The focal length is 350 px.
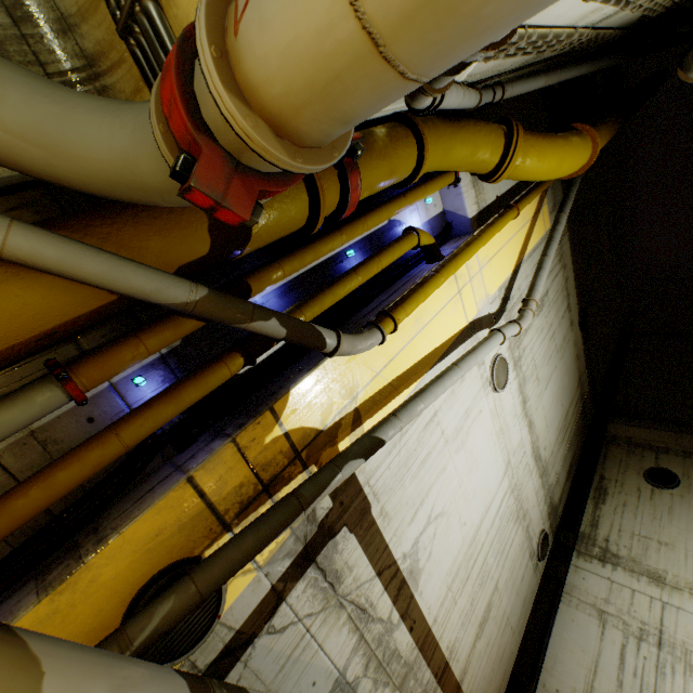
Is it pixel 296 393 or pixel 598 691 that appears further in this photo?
pixel 598 691

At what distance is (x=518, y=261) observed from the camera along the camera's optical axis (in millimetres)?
7945

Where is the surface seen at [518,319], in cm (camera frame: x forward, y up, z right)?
(669, 51, 331)

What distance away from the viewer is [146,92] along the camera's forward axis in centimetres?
235

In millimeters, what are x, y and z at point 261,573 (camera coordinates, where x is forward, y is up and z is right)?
(3451, -2259, -847)

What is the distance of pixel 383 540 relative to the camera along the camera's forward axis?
15.6 feet

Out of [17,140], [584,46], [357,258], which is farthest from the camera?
[584,46]

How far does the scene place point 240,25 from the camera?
1.02 meters

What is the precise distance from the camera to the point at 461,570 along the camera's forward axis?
6332 millimetres

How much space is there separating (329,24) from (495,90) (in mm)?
6462

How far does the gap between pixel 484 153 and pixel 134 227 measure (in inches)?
210

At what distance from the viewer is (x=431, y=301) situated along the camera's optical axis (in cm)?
548

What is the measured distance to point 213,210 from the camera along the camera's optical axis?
1.43 meters

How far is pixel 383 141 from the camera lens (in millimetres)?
4254

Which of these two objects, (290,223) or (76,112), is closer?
(76,112)

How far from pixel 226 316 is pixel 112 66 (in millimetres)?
1824

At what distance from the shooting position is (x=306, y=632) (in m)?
3.86

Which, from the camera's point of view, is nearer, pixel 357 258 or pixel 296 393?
pixel 296 393

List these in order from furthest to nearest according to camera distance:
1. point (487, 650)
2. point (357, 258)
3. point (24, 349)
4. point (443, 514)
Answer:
point (487, 650)
point (443, 514)
point (357, 258)
point (24, 349)

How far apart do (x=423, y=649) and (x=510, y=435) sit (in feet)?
14.4

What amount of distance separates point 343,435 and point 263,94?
3.64 metres

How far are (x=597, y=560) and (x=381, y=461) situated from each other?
29.9 feet

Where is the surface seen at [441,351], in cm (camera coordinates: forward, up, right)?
(571, -8, 156)
